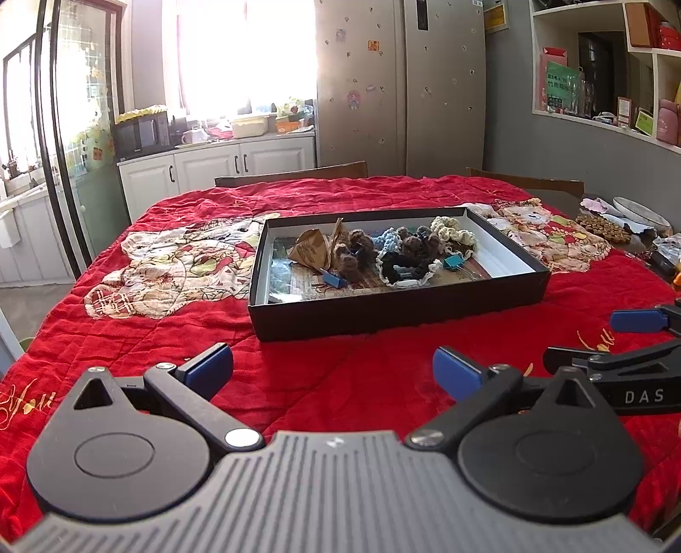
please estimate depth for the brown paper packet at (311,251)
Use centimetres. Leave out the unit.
37.3
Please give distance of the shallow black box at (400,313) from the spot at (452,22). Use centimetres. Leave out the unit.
168.6
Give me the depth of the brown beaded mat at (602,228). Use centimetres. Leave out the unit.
52.8
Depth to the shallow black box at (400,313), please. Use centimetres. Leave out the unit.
28.4
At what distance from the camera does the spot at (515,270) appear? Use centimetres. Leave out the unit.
35.6
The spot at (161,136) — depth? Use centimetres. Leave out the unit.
167.7
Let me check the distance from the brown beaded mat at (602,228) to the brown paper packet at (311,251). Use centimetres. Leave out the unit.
66.0
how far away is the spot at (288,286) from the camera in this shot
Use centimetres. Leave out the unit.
35.1
